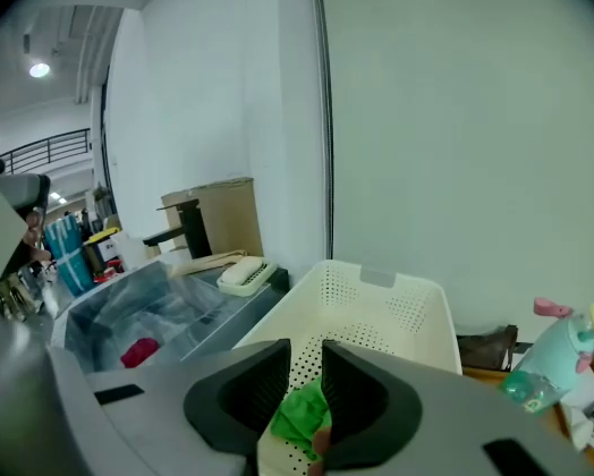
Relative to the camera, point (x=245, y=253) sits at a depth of 44.1 cm.
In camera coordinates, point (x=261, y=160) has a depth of 35.8 cm.
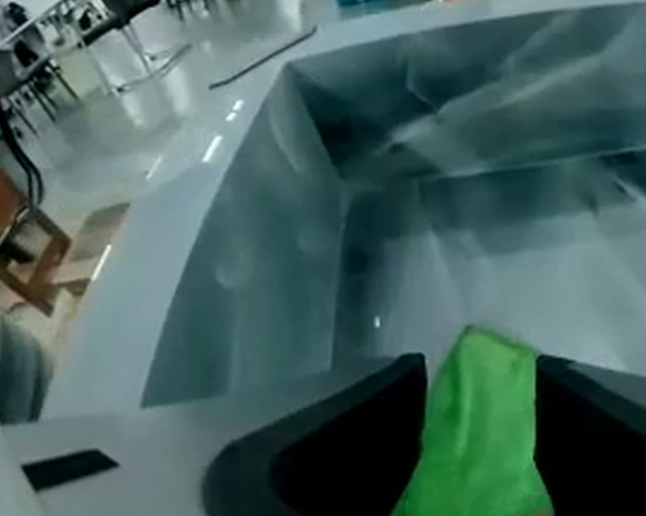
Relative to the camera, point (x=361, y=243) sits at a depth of 26.6 cm.
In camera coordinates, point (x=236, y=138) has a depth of 17.0 cm.
